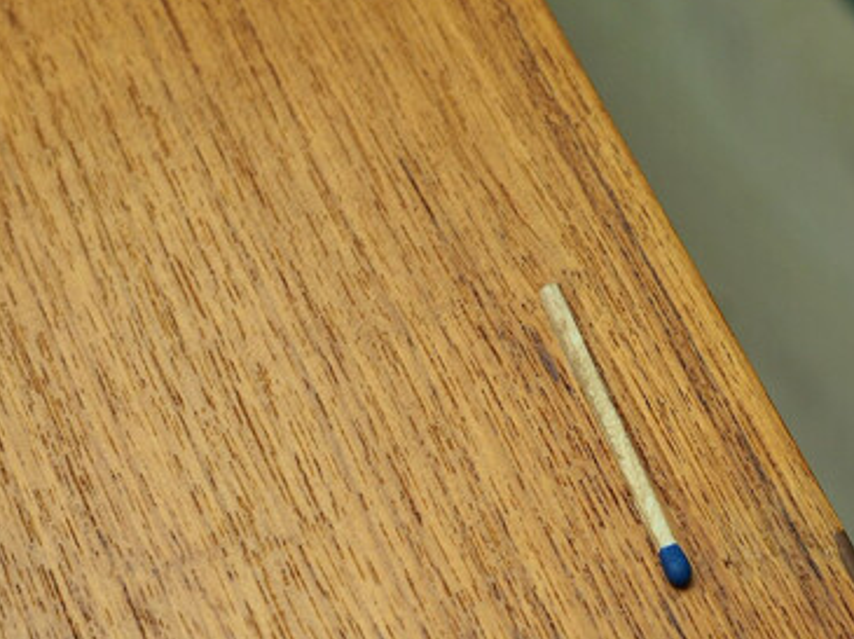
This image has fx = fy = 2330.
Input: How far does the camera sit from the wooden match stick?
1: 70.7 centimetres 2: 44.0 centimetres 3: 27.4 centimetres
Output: 3: 27.4 centimetres
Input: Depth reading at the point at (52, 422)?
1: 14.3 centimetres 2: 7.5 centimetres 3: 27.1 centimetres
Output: 3: 27.1 centimetres
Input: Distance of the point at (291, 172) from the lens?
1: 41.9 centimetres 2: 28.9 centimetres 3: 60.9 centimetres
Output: 2: 28.9 centimetres
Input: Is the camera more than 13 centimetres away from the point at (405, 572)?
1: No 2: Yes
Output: 2: Yes
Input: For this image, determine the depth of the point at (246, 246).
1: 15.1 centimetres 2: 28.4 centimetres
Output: 2: 28.4 centimetres
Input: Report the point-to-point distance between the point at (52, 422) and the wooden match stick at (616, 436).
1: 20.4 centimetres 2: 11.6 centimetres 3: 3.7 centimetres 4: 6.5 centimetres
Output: 4: 6.5 centimetres
